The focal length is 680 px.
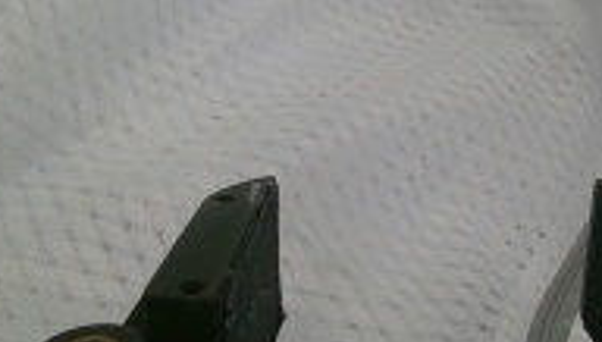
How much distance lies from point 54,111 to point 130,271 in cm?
4.6

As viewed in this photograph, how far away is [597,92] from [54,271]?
0.185 meters

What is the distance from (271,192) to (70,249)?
68 millimetres

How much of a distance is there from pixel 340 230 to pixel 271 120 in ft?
0.121

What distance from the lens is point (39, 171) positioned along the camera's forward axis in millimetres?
166

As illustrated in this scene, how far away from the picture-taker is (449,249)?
18.6 cm

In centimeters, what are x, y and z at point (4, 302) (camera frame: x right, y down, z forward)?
(-6.2, 2.8, 14.8)

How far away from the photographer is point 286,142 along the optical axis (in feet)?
0.620

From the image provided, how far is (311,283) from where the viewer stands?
0.169 m

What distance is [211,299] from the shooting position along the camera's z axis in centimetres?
7.6

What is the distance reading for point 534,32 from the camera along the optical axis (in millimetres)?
242

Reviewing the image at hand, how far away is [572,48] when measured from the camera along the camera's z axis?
0.244 m

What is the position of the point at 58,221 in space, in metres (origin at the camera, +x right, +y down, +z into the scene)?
(-0.055, 0.012, 0.161)

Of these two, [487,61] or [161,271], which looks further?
[487,61]

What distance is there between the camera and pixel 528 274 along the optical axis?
18.8 cm

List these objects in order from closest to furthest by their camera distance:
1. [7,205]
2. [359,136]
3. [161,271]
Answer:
[161,271], [7,205], [359,136]

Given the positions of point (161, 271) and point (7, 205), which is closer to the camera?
point (161, 271)

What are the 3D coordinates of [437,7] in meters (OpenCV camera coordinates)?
(0.047, -0.056, 0.235)

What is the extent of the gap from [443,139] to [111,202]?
0.098 metres

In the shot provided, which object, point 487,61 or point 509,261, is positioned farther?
point 487,61

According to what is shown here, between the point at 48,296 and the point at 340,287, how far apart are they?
67 mm

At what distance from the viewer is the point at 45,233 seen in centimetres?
15.8

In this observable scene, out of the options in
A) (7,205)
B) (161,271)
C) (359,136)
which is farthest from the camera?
(359,136)
